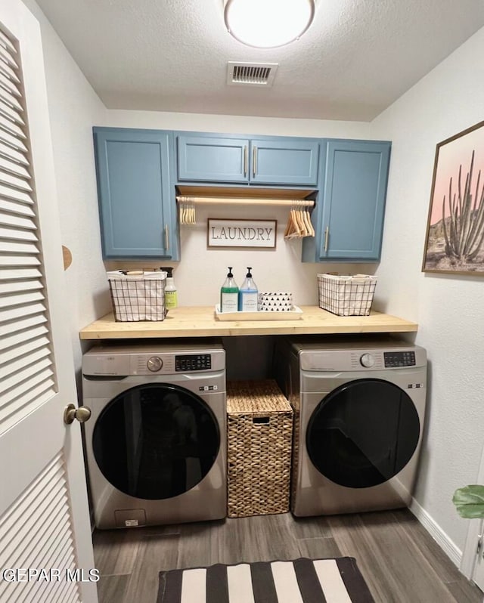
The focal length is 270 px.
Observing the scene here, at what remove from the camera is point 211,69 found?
1.47m

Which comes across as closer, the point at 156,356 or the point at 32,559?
the point at 32,559

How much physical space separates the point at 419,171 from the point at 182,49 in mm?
1416

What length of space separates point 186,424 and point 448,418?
4.45 ft

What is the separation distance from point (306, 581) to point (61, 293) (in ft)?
5.37

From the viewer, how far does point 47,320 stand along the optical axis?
82 cm

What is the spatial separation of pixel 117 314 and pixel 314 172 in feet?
4.99

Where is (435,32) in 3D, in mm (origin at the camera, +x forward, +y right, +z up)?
(1215, 860, 1196)

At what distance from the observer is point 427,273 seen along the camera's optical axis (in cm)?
154

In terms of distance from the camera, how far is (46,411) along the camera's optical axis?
0.80 m

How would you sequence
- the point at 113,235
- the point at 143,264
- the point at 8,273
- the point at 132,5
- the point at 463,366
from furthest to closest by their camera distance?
1. the point at 143,264
2. the point at 113,235
3. the point at 463,366
4. the point at 132,5
5. the point at 8,273

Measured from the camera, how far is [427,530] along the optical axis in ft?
4.99

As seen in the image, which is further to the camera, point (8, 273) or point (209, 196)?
point (209, 196)

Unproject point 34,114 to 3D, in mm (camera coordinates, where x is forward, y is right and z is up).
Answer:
(767, -581, 524)

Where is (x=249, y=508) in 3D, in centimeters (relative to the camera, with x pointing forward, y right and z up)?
(161, 5, -121)

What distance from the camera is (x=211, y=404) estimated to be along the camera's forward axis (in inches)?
56.3

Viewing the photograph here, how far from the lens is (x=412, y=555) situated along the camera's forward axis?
1401 mm

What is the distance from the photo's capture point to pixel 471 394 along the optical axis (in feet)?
4.21

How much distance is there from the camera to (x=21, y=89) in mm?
725

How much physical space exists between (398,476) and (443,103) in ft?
6.68

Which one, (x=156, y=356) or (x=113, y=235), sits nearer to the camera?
(x=156, y=356)

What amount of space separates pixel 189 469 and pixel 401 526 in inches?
49.2

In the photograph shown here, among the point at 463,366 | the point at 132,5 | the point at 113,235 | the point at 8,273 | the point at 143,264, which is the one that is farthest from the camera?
the point at 143,264
